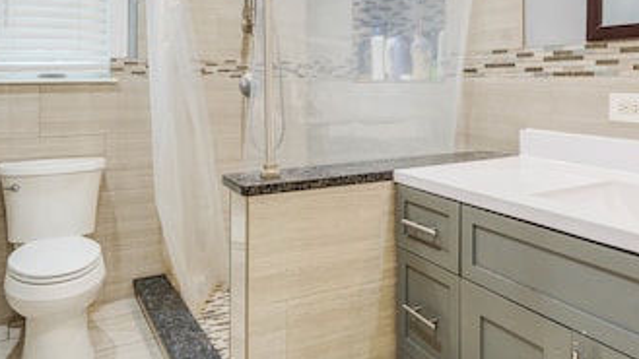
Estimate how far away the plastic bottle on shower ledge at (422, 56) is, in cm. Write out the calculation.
Opposite edges: (421, 33), (423, 80)
Physical size ~ 18.3 cm
Size in the image = sqrt((423 - 421)**2 + (80 - 33)**2) = 47 px
Focal length ~ 520 px
Distance = focal length * physical size / size in the image = 520 * 18.3 / 47 = 202.5 cm
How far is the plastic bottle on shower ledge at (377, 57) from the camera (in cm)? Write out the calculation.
Opposite edges: (377, 33), (377, 81)
Physical size ~ 17.7 cm
Size in the image = 81 - 33 = 48 px
Distance = focal length * physical size / size in the image = 520 * 17.7 / 48 = 191.8 cm
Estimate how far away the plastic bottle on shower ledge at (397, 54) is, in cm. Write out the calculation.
Opposite edges: (398, 34), (399, 80)
Physical size ~ 17.6 cm
Size in the image = sqrt((399 - 398)**2 + (80 - 34)**2) = 46 px
Distance = focal length * physical size / size in the image = 520 * 17.6 / 46 = 199.0 cm
